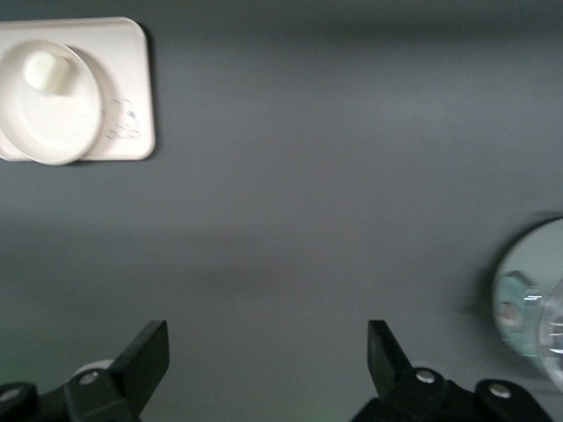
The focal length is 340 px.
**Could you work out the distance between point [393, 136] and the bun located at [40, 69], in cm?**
It comes to 56.5 cm.

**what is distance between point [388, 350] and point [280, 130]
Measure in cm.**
It's about 46.3 cm.

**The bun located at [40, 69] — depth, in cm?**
53.3 cm, roughly.

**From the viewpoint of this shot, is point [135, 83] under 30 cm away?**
nope

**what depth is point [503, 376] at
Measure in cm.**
About 58.8 cm from the camera.

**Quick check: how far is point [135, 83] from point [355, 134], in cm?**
Somewhere around 36.7 cm.

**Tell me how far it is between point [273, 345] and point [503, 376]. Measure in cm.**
Best guess: 40.7 cm.

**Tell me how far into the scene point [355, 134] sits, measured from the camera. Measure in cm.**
Roughly 53.5 cm from the viewpoint.

